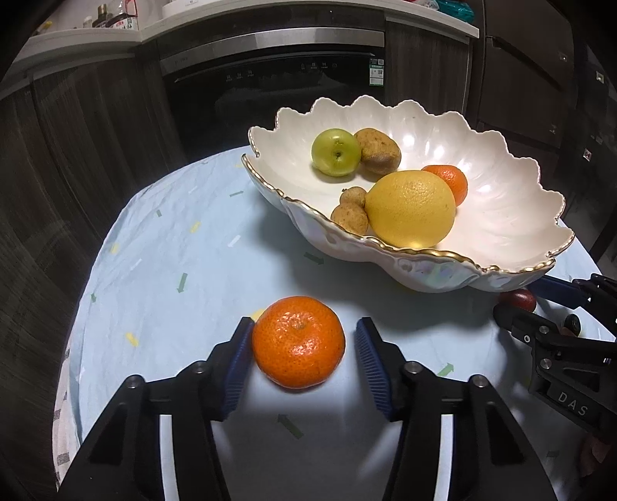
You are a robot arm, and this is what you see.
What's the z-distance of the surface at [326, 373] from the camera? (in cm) 9.8 cm
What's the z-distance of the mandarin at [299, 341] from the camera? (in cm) 9.6 cm
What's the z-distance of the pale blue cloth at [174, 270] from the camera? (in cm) 16.6 cm
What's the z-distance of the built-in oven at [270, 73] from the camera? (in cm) 45.5 cm
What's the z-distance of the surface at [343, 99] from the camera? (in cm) 53.5 cm
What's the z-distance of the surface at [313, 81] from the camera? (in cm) 48.9 cm
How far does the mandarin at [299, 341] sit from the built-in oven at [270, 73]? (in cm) 62.8 cm
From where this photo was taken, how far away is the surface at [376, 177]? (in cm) 21.9 cm
